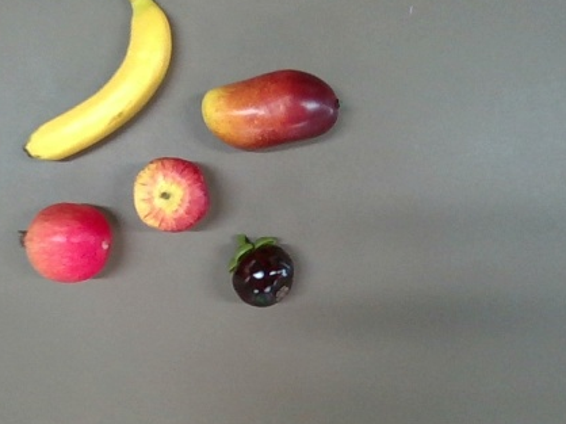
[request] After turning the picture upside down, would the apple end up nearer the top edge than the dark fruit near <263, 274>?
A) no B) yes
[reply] A) no
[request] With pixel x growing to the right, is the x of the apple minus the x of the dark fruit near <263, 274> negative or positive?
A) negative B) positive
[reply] A) negative
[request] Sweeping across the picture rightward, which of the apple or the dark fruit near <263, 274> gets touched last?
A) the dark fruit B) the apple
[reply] A) the dark fruit
